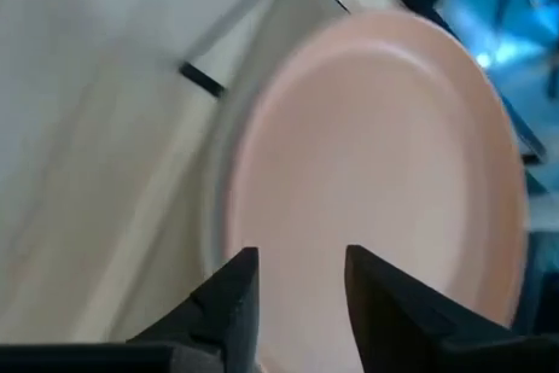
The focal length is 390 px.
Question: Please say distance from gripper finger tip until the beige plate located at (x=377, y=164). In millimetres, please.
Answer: 118

